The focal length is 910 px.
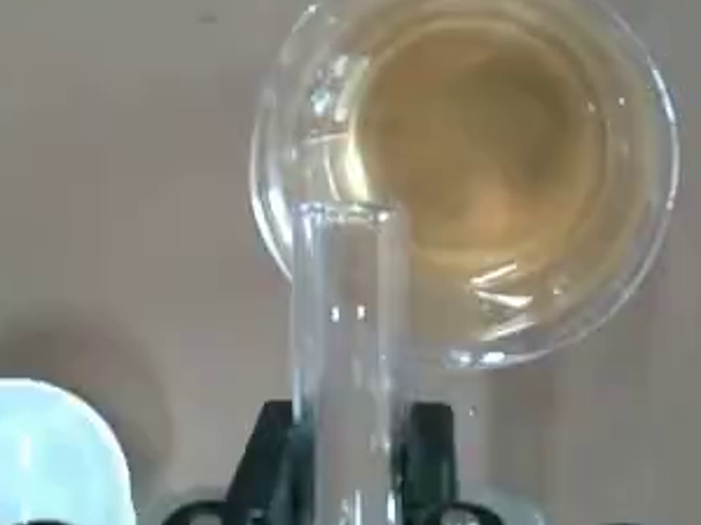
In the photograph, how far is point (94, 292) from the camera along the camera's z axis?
0.28 metres

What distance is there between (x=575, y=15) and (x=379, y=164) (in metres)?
0.07

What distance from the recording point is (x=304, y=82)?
19.8 centimetres

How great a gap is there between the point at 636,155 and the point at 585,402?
0.07m

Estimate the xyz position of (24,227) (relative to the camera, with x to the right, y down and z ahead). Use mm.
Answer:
(-98, -11, 282)

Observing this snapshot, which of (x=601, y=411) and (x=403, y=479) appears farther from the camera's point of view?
(x=601, y=411)

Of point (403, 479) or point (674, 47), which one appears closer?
point (403, 479)

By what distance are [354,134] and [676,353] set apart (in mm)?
113

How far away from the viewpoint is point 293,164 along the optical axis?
215 millimetres

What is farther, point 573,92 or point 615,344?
point 615,344

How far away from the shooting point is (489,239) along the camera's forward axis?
0.820 ft

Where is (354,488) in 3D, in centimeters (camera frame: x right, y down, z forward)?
(0.1, 3.4, 14.4)

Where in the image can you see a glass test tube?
(351, 365)

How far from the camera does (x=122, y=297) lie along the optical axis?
28.1cm

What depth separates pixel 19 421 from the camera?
0.890ft

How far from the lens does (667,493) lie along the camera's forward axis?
26.9 cm

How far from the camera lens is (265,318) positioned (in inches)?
10.84

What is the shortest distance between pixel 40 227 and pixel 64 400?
53mm
